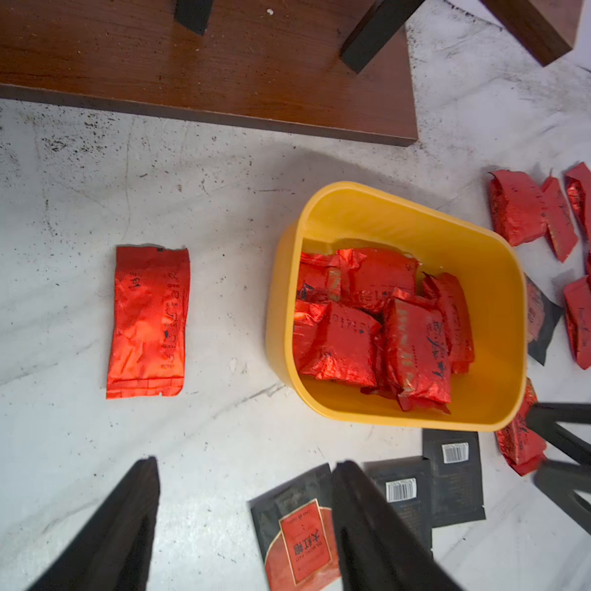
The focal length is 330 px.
Estimate the vertical offset, in the gripper's own frame, from the end-effector axis to the yellow box seen at (351, 216). Answer in m. Round it. Reply in plain English. 0.01 metres up in the wrist view.
Am I to the right of the red foil pouch seen at (150, 298), meaning I should slide left? Return a boolean. true
If the hand keeps moving straight where it points, how far until the fingertips are level with the red foil pouch seen at (150, 298)? Answer in m. Round it. Reply in plain English. 0.15 metres ahead.
At what distance from the camera does the yellow box seen at (351, 216) appear? Answer in m. Round it. Reply in plain English. 0.29 metres from the camera.
teleop check: sideways distance from claw to the yellow box seen at (351, 216)? Answer in m. Round it. Reply in plain English. 0.09 metres to the right.
